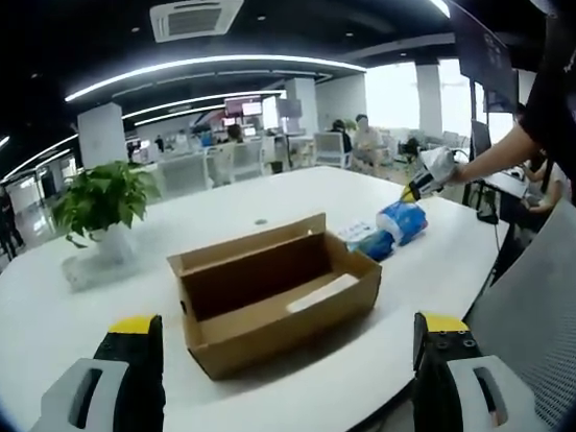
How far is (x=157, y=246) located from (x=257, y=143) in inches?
91.27

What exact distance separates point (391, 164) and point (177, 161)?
14.261 feet

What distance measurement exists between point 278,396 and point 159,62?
4.943 metres

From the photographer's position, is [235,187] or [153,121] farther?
[153,121]

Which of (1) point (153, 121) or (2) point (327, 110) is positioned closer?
(1) point (153, 121)

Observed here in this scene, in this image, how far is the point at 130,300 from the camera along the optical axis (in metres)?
0.385

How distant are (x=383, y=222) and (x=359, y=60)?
618.9 cm

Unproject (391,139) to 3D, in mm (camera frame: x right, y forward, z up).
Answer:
(2239, 4195, 1661)

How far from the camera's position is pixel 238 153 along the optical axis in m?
2.605

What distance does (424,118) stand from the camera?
4115 millimetres

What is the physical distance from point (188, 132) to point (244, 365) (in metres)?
7.171

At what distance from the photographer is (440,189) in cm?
44.8

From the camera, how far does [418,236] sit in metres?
0.536

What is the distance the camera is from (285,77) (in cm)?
609.5

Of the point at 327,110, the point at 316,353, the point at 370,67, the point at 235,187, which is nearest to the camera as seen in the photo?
the point at 316,353

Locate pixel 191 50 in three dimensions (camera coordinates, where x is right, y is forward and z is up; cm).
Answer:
(-189.1, 315.6, 330.2)

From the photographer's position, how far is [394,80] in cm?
439.2

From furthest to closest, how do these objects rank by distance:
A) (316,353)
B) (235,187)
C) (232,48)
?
(232,48) → (235,187) → (316,353)

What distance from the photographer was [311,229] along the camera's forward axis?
1.654 ft

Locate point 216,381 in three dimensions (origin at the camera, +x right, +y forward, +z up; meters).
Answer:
(-0.100, 0.234, -0.232)

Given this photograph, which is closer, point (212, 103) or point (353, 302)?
point (353, 302)

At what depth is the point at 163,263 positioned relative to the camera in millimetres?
522

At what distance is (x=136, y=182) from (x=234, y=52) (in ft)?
15.085
